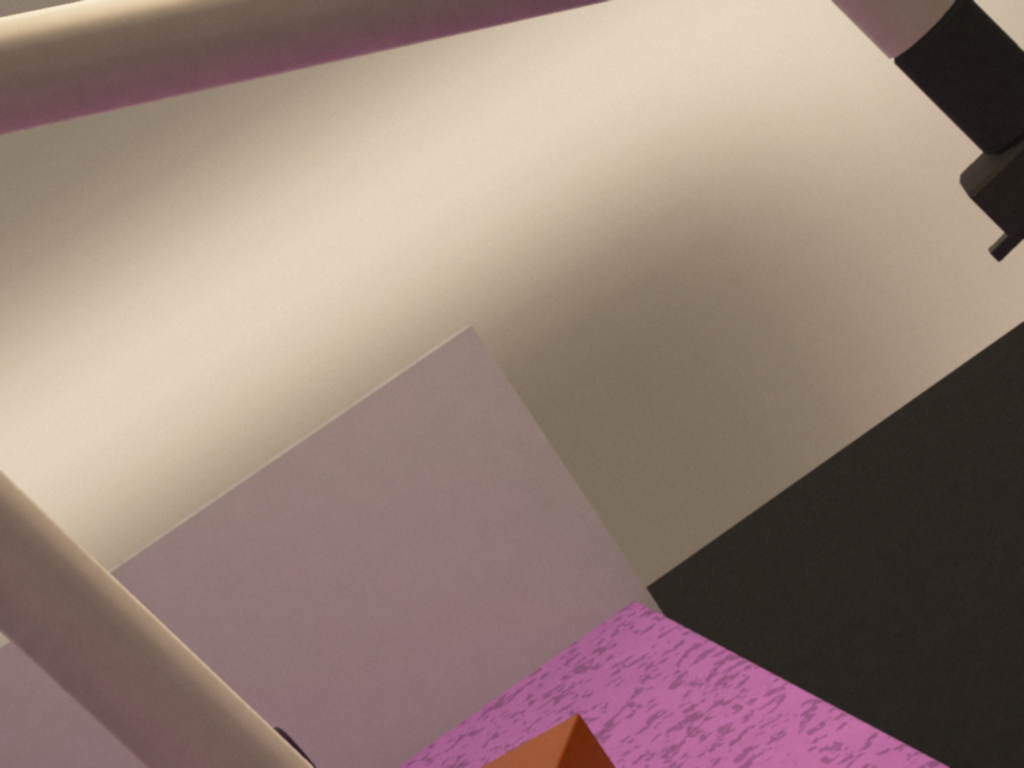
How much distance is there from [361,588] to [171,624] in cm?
12.6

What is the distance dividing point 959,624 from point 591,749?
309.0 centimetres

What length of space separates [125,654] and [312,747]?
856 millimetres

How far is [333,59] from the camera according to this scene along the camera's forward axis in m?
1.076

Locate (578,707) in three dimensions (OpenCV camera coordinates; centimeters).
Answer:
(4.1, 19.8, 172.0)

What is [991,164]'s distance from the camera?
1.184 meters

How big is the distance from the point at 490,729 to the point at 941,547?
3.102 meters

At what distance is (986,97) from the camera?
116.7cm

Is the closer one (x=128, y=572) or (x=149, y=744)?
(x=149, y=744)

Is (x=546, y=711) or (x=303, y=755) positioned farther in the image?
(x=546, y=711)

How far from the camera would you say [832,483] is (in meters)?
5.647

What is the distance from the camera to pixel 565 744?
1345 mm

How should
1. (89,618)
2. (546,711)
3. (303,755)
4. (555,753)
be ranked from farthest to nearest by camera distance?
(546,711), (303,755), (555,753), (89,618)

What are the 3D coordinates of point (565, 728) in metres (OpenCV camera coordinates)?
(0.026, 0.168, 1.369)

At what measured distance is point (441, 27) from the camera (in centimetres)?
108.8

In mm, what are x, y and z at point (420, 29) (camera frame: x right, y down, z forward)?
(-35, -136, 1083)

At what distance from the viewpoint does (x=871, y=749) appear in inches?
52.78

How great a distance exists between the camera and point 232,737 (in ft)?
3.313

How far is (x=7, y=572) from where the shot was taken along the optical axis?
0.986 meters

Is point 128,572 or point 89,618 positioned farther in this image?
point 128,572

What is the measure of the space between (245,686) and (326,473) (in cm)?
14.8

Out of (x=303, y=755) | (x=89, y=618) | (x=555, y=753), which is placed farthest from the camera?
(x=303, y=755)

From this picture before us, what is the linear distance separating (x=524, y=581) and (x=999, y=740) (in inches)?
83.19
